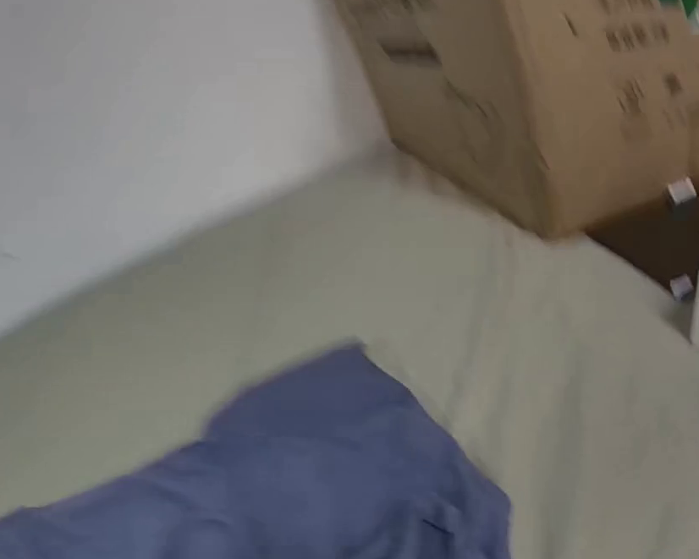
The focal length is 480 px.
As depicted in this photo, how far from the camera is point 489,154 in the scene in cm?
64.5

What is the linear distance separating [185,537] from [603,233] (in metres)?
0.561

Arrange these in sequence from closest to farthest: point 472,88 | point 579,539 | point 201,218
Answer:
point 579,539 → point 472,88 → point 201,218

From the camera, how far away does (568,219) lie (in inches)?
22.09

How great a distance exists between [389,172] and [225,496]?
2.303 ft

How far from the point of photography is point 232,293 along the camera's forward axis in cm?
69.4

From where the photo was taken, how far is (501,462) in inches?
13.27

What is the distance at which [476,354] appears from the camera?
44.0 cm

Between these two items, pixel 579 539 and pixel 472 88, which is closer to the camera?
pixel 579 539

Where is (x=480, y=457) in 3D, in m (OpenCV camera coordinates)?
(0.105, 0.127, 0.346)

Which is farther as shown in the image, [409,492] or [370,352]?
[370,352]

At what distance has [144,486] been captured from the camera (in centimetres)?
38.3

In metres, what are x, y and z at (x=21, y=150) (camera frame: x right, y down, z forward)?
(-0.678, -0.321, 0.862)

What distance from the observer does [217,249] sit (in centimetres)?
86.6

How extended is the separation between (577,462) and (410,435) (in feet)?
0.434

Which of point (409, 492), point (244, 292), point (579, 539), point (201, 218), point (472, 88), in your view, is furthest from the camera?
point (201, 218)

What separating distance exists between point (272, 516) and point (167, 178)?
2.771 ft

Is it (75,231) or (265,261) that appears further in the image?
(75,231)

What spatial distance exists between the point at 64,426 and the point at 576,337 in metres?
0.610

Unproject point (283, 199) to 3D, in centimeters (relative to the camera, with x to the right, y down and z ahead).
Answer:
(-12.9, -16.5, 98.0)

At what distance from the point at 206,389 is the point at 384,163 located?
2.046 feet

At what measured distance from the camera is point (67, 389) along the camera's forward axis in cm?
61.5

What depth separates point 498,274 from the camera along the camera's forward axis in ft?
1.765
